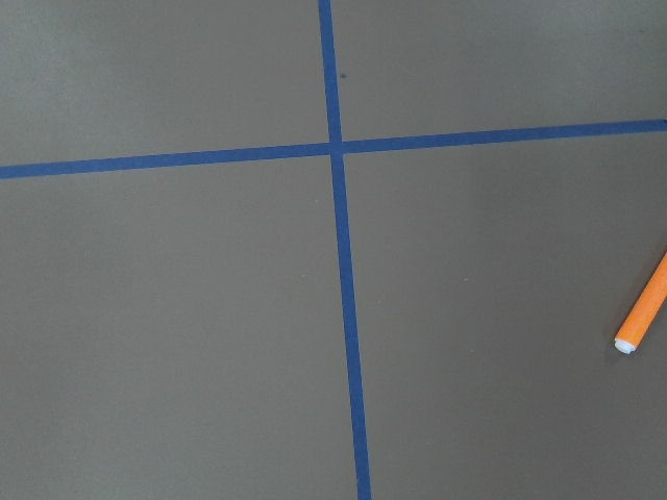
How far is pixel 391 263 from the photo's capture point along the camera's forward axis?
1.248 ft

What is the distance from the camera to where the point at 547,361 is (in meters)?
0.375

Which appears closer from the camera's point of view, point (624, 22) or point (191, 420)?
point (191, 420)

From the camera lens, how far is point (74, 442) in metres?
0.369

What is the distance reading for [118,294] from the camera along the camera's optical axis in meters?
0.378

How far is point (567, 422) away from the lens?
37.1 cm

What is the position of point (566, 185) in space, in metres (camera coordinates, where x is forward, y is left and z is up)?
(0.386, -0.186, 0.053)

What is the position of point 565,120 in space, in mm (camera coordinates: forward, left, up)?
(390, -187, 107)

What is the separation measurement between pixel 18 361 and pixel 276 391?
20.2 centimetres

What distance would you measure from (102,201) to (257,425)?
21.4cm

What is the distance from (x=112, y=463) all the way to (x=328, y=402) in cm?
17.1

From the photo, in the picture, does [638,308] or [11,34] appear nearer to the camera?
[638,308]

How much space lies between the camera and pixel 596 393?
1.223 ft

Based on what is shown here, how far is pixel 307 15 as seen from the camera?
1.301 ft

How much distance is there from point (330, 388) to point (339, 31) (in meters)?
0.286

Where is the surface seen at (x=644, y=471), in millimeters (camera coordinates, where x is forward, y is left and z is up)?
(368, -238, -168)

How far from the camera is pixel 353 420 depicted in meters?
0.370

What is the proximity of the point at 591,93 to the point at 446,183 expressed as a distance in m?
0.141

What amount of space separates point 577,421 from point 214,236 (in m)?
0.316

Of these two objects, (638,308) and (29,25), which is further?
(29,25)

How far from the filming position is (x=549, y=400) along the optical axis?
1.222 feet
